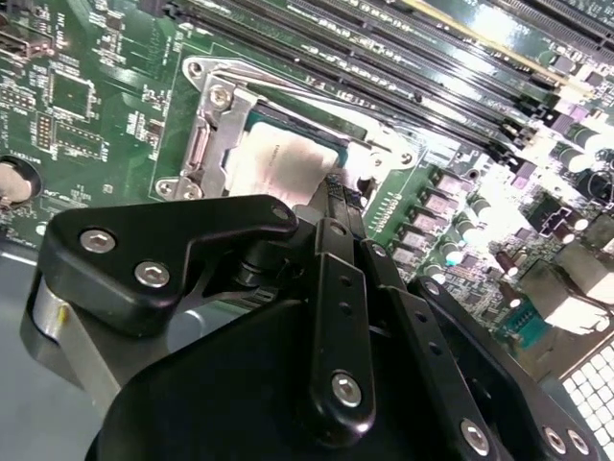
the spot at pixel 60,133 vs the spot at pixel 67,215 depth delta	0.090m
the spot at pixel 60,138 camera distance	0.165m
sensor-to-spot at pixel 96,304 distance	0.068m
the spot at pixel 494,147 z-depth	0.156m
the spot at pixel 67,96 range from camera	0.155m
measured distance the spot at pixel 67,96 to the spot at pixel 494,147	0.177m
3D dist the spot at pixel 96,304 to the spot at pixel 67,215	0.019m
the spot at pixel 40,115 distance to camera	0.159m
